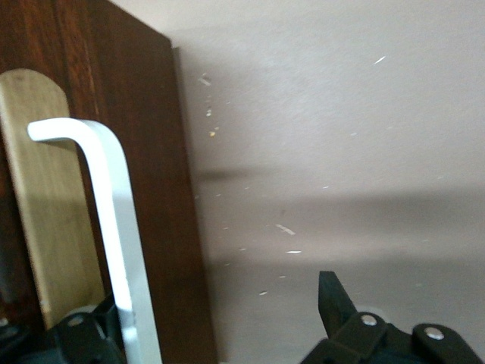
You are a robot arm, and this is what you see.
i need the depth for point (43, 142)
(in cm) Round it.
Around 12 centimeters
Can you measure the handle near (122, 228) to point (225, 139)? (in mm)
Around 152 millimeters
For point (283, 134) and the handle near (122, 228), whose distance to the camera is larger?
Point (283, 134)
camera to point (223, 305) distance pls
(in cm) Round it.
Around 28 centimeters
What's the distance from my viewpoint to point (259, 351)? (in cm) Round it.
Around 28 centimeters
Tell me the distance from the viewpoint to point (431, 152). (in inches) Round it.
Around 8 inches
